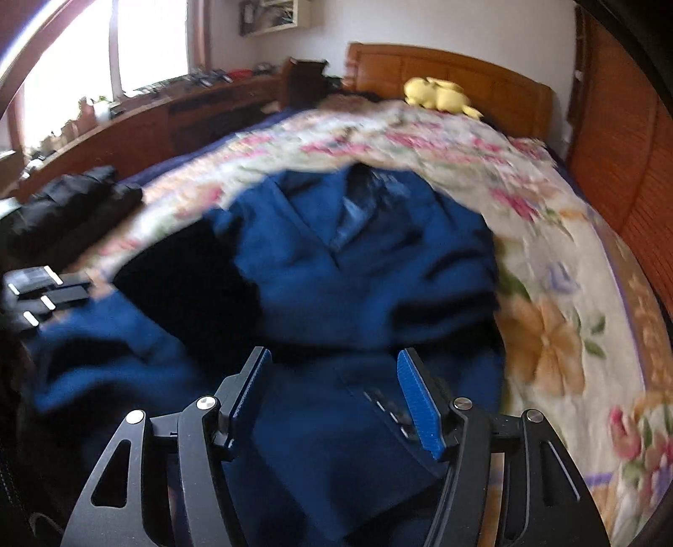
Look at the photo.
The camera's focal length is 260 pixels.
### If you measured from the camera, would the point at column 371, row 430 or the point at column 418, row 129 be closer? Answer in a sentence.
The closer one is the point at column 371, row 430.

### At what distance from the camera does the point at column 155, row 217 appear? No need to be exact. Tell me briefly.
37 cm, roughly.

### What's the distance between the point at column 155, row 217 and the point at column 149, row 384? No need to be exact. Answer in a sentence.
That's roughly 34 cm.

